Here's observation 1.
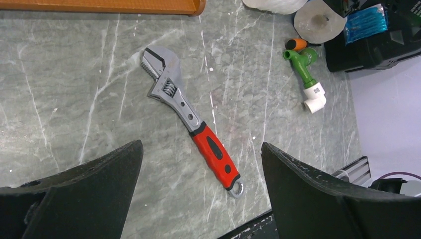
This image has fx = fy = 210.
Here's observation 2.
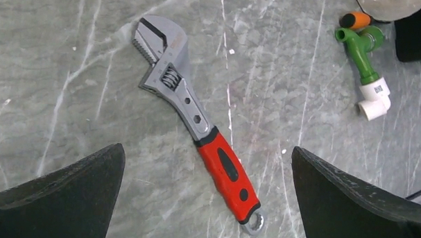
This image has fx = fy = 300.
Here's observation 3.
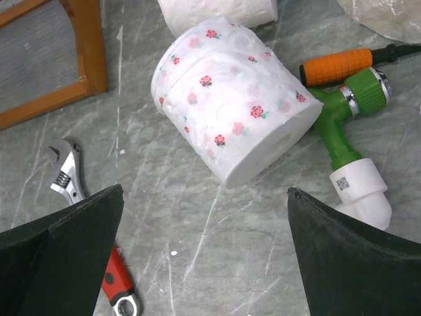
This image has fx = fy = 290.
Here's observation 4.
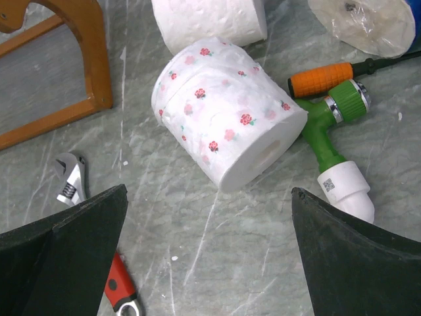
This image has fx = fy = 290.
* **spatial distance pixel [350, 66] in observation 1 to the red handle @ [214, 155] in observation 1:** 498 millimetres
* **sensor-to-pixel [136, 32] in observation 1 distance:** 275 millimetres
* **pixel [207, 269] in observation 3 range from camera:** 315 millimetres
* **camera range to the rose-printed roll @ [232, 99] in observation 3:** 215 millimetres
